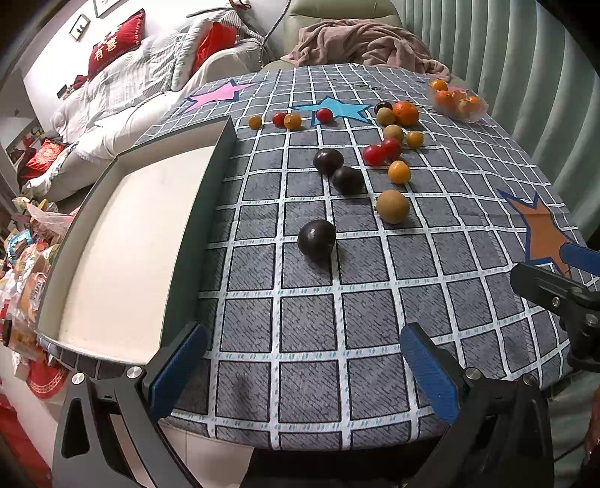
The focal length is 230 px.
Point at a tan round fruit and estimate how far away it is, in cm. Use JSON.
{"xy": [392, 204], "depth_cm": 15.9}
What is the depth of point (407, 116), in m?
0.247
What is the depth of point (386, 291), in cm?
14.5
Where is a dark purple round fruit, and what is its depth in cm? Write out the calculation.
Pixel: (317, 236)
Endpoints: (307, 256), (326, 220)
Apparent size = sqrt((326 - 307)^2 + (256 - 220)^2) = 41 px
Physical size ≈ 2.7 cm
Distance from the camera = focal length * physical size / apparent size = 230 * 2.7 / 41 = 15.1 cm
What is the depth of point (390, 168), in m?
0.193
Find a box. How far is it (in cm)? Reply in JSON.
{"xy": [122, 290], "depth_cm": 15.8}
